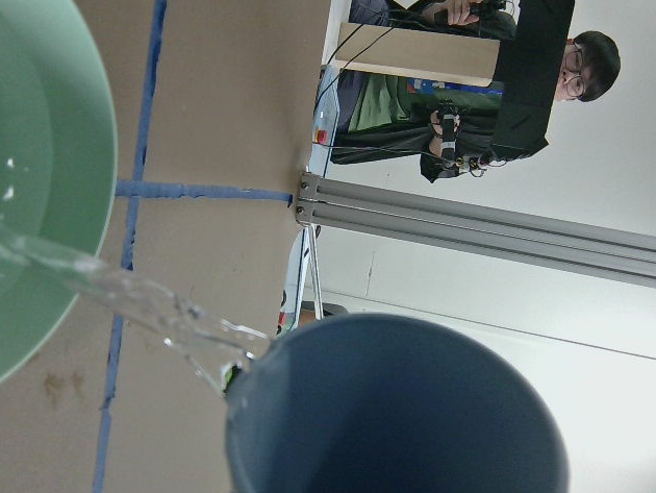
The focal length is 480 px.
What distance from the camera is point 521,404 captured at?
0.145 meters

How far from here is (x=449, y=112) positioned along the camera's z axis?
60.38 inches

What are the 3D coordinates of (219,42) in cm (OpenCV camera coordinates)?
(-7.5, -14.1, 33.2)

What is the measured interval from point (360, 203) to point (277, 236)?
117 millimetres

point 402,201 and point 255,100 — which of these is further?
point 402,201

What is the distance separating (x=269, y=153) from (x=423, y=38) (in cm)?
87.5

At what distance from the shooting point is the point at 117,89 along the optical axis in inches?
9.18

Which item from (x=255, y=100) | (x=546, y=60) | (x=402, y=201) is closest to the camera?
(x=255, y=100)

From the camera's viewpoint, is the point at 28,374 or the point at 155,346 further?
the point at 155,346

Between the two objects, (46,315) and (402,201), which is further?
(402,201)

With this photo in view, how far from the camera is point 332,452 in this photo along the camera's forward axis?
0.165 meters

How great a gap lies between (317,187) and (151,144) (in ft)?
1.194

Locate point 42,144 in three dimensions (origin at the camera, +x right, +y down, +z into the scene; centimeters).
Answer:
(-9.6, -3.4, 16.2)

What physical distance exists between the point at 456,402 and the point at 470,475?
0.022 metres

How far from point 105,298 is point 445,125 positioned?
56.15 inches

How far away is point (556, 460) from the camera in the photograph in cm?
13.0

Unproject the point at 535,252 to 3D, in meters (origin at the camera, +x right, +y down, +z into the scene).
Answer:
(0.255, 0.008, 0.590)

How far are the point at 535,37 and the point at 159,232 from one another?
1.161 metres

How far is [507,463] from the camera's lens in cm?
14.1

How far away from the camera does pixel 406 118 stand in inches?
61.41

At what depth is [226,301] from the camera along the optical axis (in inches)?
17.72

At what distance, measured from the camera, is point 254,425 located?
141 millimetres

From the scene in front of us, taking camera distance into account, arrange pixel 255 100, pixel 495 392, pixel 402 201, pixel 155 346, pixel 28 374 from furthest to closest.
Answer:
pixel 402 201 > pixel 255 100 > pixel 155 346 > pixel 28 374 > pixel 495 392
